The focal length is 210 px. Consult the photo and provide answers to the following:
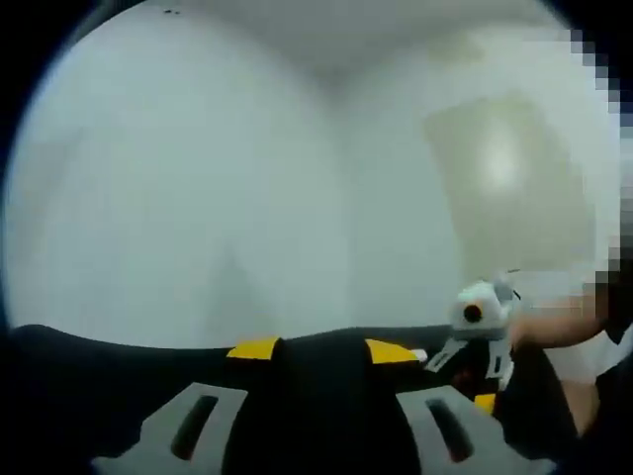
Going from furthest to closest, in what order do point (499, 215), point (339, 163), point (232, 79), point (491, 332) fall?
point (339, 163) > point (232, 79) > point (499, 215) > point (491, 332)

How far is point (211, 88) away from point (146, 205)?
540 mm

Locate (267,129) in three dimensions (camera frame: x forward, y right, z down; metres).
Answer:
(0.748, -0.227, -0.468)

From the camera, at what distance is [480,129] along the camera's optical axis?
571mm

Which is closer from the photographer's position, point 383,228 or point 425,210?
point 425,210

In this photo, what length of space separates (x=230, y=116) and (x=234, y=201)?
14.06 inches

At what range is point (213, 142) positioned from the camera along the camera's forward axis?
1.892ft

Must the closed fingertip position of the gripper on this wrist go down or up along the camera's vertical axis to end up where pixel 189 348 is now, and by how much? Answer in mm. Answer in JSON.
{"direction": "down", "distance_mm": 224}

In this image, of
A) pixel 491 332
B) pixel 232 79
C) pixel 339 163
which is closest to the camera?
pixel 491 332

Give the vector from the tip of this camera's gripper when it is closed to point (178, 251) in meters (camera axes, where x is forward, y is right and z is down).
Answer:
(0.339, -0.382, -0.028)

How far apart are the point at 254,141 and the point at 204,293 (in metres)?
0.57

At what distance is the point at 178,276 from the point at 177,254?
5.8cm

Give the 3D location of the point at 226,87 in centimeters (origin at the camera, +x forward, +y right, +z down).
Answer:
(62.5, -40.0, -64.8)

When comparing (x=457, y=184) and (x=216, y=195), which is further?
(x=457, y=184)

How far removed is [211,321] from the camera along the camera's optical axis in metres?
0.49

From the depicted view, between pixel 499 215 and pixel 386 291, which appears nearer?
pixel 499 215

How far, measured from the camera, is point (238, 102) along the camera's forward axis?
0.66 metres

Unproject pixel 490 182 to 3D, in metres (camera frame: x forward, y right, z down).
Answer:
(0.556, 0.607, -0.220)

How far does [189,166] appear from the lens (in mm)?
512

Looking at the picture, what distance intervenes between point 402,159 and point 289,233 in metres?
0.58

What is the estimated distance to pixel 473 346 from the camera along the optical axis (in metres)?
0.19

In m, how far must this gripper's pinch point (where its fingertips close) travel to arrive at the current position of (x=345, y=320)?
0.79

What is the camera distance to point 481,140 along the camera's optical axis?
1.876 feet

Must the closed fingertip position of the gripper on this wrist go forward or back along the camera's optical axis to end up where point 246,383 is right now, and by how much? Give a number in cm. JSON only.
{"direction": "back", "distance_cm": 6.3}

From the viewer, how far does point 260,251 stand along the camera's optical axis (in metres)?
0.65

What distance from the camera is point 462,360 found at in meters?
0.18

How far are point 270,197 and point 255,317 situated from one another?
0.41 metres
